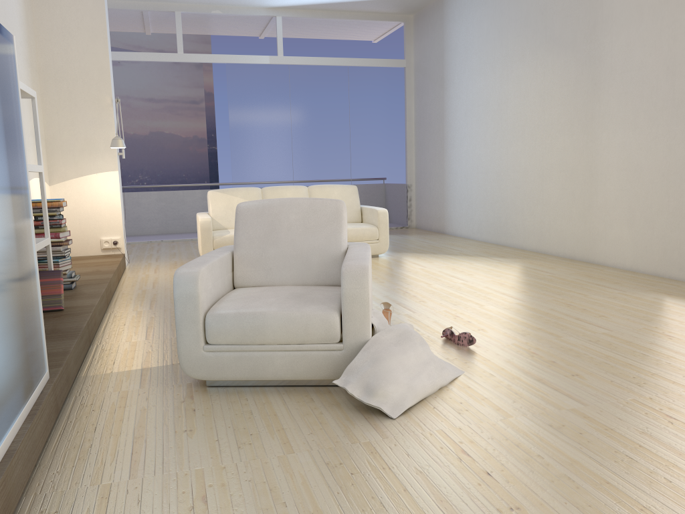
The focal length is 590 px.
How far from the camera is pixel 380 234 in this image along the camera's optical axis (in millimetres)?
6941

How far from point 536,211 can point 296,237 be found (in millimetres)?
4508

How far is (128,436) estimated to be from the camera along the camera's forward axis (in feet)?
7.59

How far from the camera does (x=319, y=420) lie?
240cm

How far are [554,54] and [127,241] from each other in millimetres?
6629

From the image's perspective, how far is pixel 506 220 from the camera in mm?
7598

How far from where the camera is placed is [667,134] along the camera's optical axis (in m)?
5.09

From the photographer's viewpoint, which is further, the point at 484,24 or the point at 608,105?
the point at 484,24

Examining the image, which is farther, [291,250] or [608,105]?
[608,105]

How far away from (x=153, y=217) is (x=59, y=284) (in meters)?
6.64

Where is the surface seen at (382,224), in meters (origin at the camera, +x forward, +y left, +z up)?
(6.93, -0.47, 0.38)

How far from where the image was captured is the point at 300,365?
2756 mm

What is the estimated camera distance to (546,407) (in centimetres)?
247

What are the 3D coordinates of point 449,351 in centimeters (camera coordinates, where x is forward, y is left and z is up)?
(327, -59, -52)

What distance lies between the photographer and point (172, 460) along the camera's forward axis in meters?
2.10

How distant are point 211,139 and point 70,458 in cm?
1547

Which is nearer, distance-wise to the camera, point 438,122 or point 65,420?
point 65,420

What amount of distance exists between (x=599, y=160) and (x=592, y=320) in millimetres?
2654

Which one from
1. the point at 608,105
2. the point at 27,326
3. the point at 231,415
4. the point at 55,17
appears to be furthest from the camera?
the point at 55,17

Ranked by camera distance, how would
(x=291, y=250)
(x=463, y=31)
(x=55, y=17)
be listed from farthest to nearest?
(x=463, y=31) → (x=55, y=17) → (x=291, y=250)

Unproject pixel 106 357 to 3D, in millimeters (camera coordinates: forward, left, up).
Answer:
(3341, 1332, -567)

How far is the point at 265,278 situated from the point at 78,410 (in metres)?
1.14

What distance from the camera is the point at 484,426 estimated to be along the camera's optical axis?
2.30m
